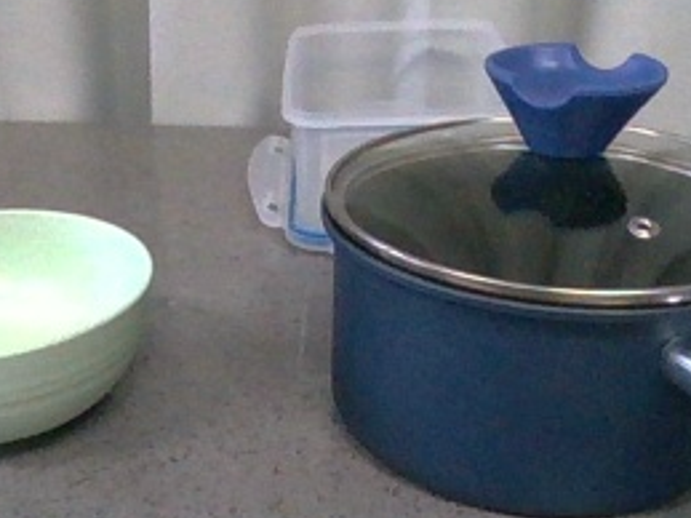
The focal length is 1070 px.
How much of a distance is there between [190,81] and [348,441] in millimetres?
419

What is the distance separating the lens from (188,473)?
377mm

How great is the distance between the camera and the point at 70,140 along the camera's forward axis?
73.0cm

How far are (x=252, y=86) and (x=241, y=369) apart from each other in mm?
352

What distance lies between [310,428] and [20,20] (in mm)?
456

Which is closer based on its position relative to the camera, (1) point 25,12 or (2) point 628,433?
(2) point 628,433

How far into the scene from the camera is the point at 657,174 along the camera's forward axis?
1.299ft

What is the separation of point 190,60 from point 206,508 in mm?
453

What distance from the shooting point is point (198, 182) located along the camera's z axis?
0.66 m

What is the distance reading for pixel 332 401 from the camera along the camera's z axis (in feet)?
1.40

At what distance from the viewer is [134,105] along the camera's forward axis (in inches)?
31.18

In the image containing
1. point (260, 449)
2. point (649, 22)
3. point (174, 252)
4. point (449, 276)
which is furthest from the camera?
point (649, 22)

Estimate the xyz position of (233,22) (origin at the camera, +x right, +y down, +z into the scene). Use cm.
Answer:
(-7.7, -15.7, 73.8)

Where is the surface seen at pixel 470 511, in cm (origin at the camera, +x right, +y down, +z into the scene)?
(4.3, 8.7, 36.2)

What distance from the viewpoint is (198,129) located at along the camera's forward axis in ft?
2.48

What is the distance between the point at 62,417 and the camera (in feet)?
1.24

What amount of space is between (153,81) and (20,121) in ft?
0.33

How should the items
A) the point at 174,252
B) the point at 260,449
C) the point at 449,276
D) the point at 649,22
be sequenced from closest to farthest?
1. the point at 449,276
2. the point at 260,449
3. the point at 174,252
4. the point at 649,22

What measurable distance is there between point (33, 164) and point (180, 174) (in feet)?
0.32

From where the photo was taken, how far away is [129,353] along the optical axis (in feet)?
1.30

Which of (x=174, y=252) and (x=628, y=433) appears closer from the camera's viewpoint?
(x=628, y=433)

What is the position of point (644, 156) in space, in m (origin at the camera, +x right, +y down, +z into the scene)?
(0.112, -0.038, 0.413)

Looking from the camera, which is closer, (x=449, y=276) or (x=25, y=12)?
(x=449, y=276)
